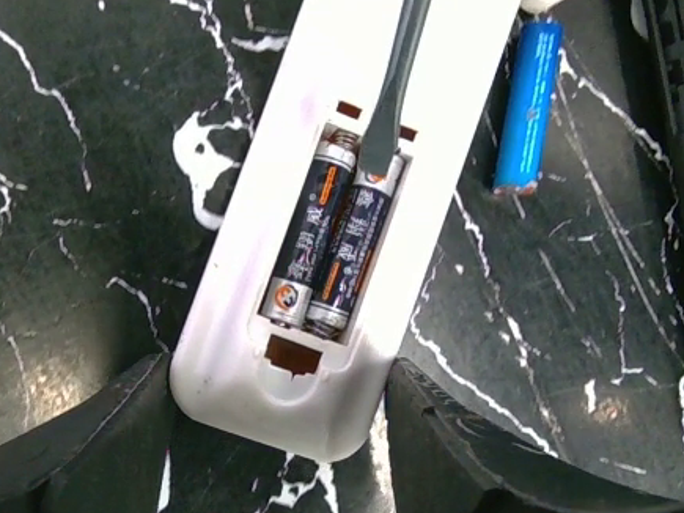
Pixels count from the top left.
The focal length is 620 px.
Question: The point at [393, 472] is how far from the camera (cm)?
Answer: 13

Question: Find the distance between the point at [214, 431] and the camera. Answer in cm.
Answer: 15

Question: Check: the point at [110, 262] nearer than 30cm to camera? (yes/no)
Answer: yes

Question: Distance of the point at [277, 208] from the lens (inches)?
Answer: 5

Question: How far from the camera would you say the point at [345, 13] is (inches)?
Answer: 6

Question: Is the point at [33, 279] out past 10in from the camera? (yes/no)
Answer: no

